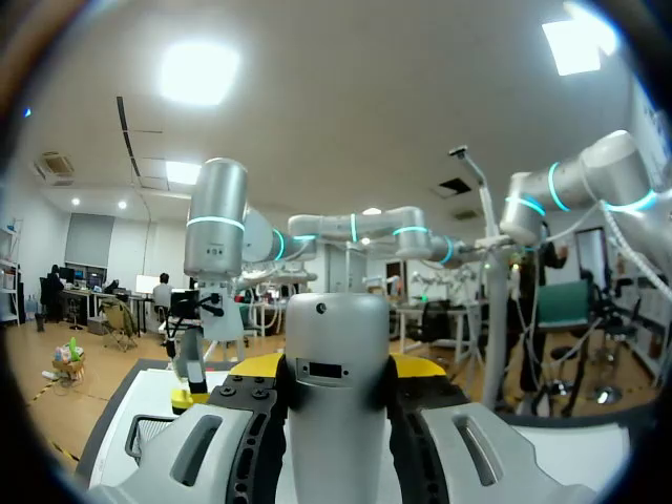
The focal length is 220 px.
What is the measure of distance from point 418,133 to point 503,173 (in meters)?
1.553

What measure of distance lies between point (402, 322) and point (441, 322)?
0.823 meters

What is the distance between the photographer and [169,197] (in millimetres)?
2903

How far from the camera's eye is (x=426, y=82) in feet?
4.248

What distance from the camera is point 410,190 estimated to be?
10.950ft

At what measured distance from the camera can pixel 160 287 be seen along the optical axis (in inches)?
114.25

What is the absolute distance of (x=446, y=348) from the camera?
10.055 ft

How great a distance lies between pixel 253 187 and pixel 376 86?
8.102 feet

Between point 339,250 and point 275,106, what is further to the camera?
point 339,250

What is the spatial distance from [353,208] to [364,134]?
2061 mm

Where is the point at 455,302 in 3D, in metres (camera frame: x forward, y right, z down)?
(2.922, 1.666, 0.629)

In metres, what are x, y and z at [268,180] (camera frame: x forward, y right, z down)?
(3.025, -1.083, -1.186)

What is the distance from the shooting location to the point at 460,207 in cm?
377.2

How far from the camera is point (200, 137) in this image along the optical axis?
1.836 m

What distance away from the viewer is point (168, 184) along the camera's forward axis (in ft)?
8.662

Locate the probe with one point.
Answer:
[339, 390]

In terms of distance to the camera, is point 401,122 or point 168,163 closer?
point 401,122

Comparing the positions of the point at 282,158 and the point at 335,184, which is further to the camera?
the point at 335,184
